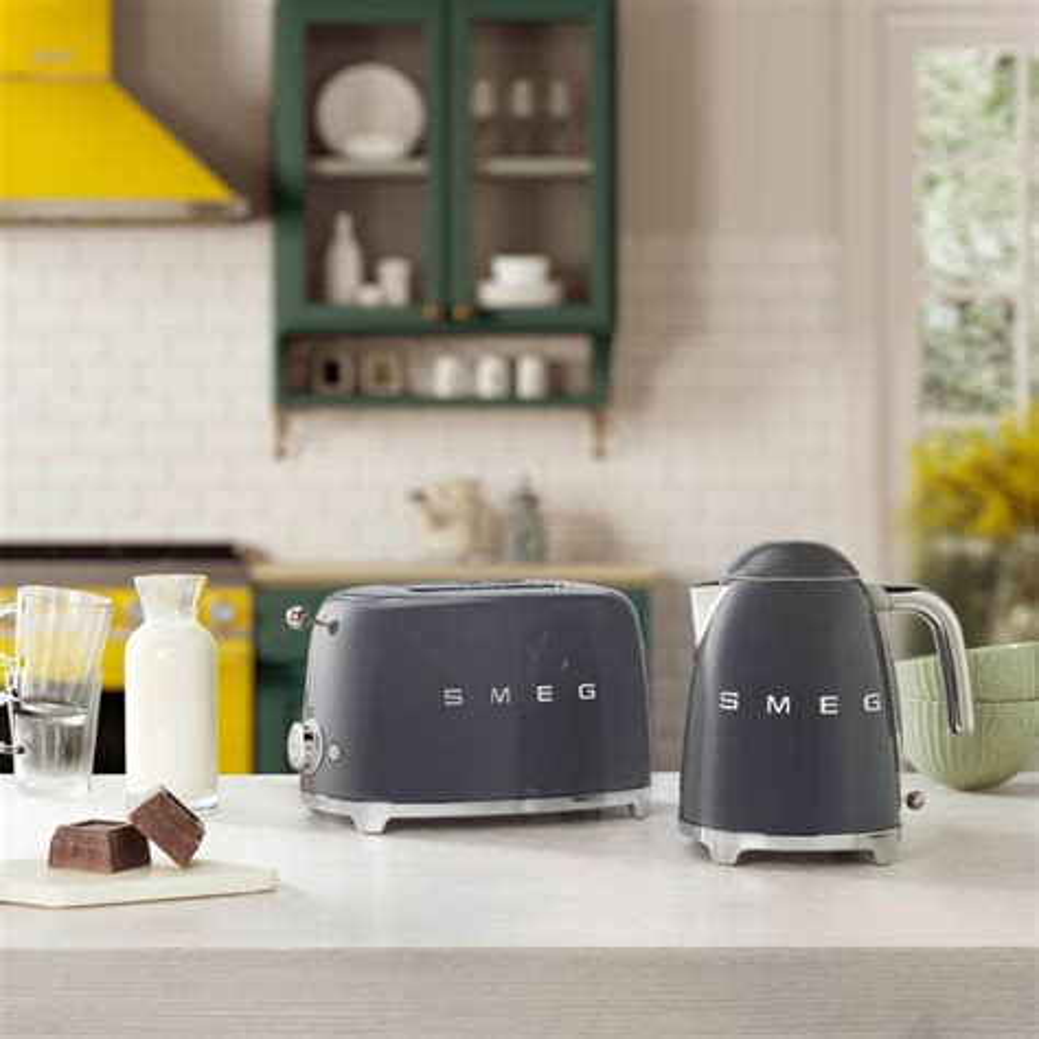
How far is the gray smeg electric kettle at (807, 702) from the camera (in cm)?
149.6
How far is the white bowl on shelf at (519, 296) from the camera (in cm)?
532.0
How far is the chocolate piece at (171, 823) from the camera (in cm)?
139.9
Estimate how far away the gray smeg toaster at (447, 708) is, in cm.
166.6
